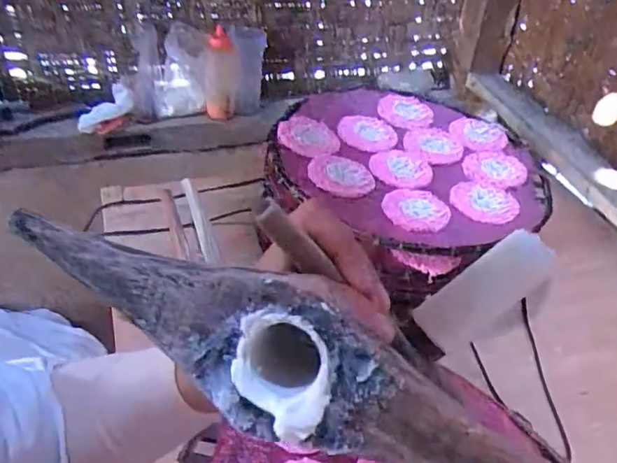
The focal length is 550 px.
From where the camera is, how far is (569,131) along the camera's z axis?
1.137 m

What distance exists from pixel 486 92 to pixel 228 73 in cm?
58.9

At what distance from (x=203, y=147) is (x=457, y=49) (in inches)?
27.42

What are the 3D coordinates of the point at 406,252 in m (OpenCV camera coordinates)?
(0.107, 0.023, 0.604)

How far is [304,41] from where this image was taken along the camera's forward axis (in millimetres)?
1232

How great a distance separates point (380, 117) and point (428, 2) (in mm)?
667

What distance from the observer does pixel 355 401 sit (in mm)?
224

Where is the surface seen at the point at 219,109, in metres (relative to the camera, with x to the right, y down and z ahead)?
(-0.192, -0.263, 1.193)

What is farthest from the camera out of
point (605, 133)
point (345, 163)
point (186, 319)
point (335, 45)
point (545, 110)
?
point (335, 45)

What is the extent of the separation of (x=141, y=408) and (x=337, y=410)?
0.193m

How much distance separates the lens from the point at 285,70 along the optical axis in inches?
49.42

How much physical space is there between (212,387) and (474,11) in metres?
1.294

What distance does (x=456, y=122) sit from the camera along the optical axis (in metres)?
0.810

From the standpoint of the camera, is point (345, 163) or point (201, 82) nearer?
point (345, 163)

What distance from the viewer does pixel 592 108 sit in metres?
1.089

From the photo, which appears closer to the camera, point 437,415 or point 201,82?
point 437,415

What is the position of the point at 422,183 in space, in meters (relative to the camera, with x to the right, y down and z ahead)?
(0.142, -0.060, 0.690)

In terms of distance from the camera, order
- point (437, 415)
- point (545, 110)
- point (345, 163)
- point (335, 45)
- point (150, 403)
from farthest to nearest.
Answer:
1. point (335, 45)
2. point (545, 110)
3. point (345, 163)
4. point (150, 403)
5. point (437, 415)

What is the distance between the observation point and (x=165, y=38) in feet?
3.580

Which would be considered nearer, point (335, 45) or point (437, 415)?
point (437, 415)

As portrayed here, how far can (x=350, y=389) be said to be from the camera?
0.224m

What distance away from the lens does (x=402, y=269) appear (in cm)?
62.9

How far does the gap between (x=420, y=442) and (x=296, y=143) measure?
0.527 metres
